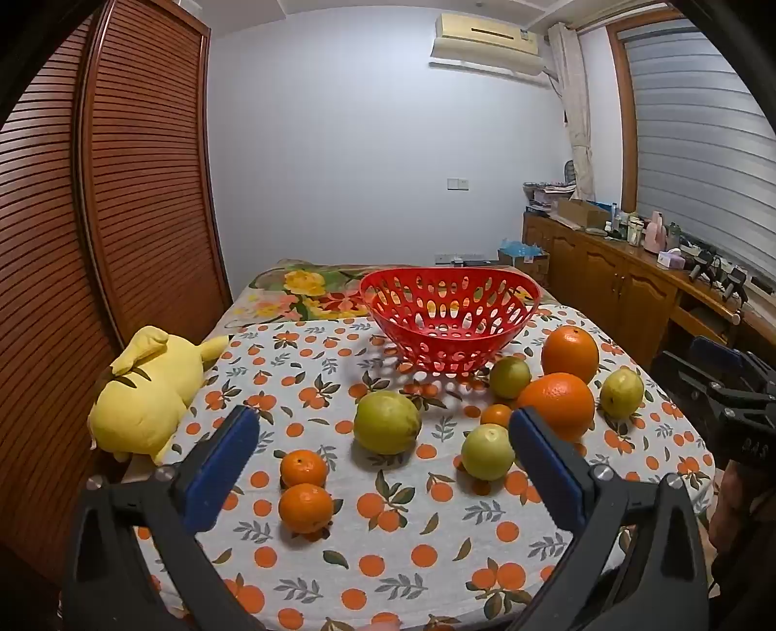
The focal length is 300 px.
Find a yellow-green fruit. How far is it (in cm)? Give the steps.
Location: (386, 423)
Endpoints: (355, 415), (419, 431)
Apparent size = sqrt((419 - 355)^2 + (431 - 415)^2) = 66 px
Real size ≈ 6.1 cm
Depth = focal length * real size / apparent size = 300 * 6.1 / 66 = 27.7 cm
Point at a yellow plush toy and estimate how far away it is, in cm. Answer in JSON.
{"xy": [146, 390], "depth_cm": 47.0}
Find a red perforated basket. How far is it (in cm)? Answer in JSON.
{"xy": [448, 318], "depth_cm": 49.9}
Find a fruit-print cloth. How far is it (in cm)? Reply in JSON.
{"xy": [421, 544], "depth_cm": 19.3}
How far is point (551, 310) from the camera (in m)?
0.541
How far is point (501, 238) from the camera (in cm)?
231.0
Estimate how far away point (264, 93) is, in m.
1.594
